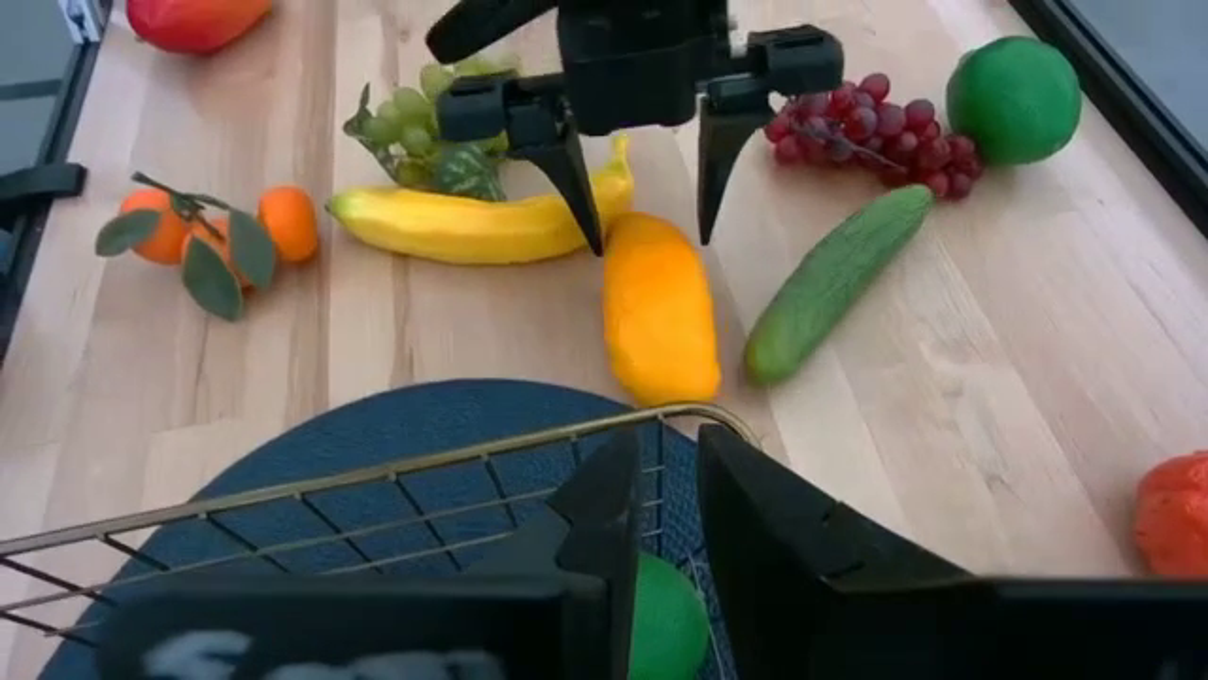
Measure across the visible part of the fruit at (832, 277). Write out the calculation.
Physical size ≈ 3.5 cm
Edges: (806, 254), (856, 297)
Size in the image = √((856 − 806)² + (297 − 254)²) = 66 px
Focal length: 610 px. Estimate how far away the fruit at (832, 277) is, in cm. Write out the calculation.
Depth = focal length × physical size / size in the image = 610 × 3.5 / 66 = 32.3 cm
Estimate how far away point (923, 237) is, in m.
0.38
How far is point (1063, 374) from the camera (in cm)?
33.0
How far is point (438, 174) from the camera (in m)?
0.36
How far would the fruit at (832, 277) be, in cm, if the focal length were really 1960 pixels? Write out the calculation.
Depth = focal length × physical size / size in the image = 1960 × 3.5 / 66 = 103.9 cm
